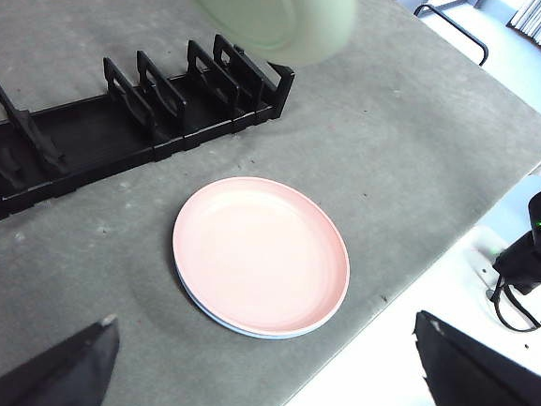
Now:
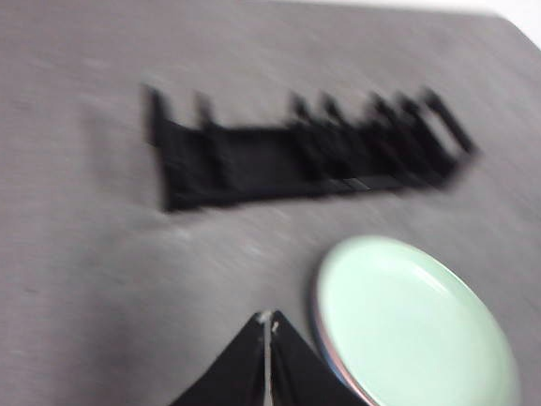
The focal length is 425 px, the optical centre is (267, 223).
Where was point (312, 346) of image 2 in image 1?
[185, 298]
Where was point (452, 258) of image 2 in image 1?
[296, 178]
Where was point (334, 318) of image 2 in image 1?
[198, 266]
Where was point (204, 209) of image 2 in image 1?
[38, 204]
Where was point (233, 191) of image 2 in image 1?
[60, 176]
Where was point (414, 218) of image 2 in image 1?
[255, 151]
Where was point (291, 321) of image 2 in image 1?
[158, 283]
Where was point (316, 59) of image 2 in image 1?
[119, 15]
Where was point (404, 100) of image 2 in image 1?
[214, 40]
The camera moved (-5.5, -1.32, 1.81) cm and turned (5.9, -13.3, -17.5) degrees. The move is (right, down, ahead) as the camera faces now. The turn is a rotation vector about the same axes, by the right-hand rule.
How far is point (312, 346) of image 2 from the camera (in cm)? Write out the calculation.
Match in image 1: (185, 298)
Lens distortion: small
Corrected for the turn = (185, 298) rotated by (-5.9, 13.3, 17.5) degrees = (257, 328)
Disparity in x = 257 - 312 = -55 px
Pixels from centre = 257 - 267 = -10 px
Depth = (focal length × move right - pixels from centre × move ahead) / disparity = (425 × (-5.5) - (-10) × 1.81) / (-55) = (-2337.5 - (-18.1)) / (-55) = -2319.4 / (-55) = 42.2 cm
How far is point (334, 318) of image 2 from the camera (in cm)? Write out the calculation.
Match in image 1: (198, 266)
Lens distortion: small
Corrected for the turn = (198, 266) rotated by (-5.9, 13.3, 17.5) degrees = (279, 302)
Disparity in x = 279 - 334 = -55 px
Pixels from centre = 279 - 267 = 12 px
Depth = (focal length × move right - pixels from centre × move ahead) / disparity = (425 × (-5.5) - 12 × 1.81) / (-55) = (-2337.5 - 21.72) / (-55) = -2359.22 / (-55) = 42.9 cm
